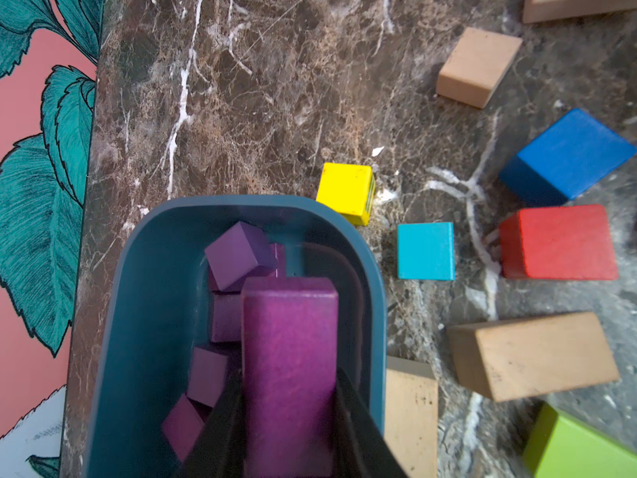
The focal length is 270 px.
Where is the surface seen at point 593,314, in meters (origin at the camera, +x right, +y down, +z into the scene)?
(0.130, 0.034, 0.145)

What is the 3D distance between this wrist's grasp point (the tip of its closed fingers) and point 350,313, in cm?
8.7

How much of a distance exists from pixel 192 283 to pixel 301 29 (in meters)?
0.216

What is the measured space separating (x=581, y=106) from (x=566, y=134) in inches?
1.77

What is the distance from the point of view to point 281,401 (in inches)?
3.25

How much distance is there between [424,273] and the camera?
0.514 ft

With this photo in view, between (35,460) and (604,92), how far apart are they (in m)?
0.535

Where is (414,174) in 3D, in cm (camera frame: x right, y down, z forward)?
(6.0, -3.9, 17.9)

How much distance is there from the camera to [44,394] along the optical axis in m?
0.262

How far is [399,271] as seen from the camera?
0.161m

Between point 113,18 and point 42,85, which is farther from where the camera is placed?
point 113,18

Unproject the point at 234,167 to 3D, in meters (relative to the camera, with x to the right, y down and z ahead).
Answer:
(-0.074, -0.058, 0.224)

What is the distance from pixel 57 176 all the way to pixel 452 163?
41.7cm

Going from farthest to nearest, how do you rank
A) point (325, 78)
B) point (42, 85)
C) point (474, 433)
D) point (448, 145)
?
point (42, 85), point (325, 78), point (448, 145), point (474, 433)

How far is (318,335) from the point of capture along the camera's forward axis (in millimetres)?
82

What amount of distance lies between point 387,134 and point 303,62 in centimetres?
9.5

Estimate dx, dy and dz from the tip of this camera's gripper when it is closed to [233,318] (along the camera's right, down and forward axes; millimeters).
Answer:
(-47, 2, 81)

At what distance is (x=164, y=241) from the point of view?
6.83 inches

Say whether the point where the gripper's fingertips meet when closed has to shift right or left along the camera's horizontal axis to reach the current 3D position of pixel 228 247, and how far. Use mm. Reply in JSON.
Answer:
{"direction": "left", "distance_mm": 44}

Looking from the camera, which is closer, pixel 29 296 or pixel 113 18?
pixel 29 296

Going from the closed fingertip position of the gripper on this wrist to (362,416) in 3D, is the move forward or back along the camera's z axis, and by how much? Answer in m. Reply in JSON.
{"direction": "back", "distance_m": 0.022}

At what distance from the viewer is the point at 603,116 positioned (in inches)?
6.11

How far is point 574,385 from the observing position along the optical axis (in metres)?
0.138

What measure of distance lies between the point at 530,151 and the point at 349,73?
12.8 centimetres

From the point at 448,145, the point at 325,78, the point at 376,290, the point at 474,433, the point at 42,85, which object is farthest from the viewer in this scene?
the point at 42,85

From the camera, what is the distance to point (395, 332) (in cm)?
17.0

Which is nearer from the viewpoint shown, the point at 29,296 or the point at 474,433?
the point at 474,433
